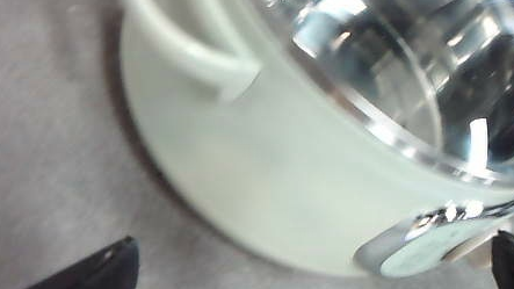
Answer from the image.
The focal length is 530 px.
Q1. To move the lid @ (399, 38) toward the frame edge it is already nearest, should the wrist yaw right or left?
A1. Left

Q2. In which direction, left or right, would the lid @ (399, 38) travel across the frame if it were taken away from the middle?
A2. Right

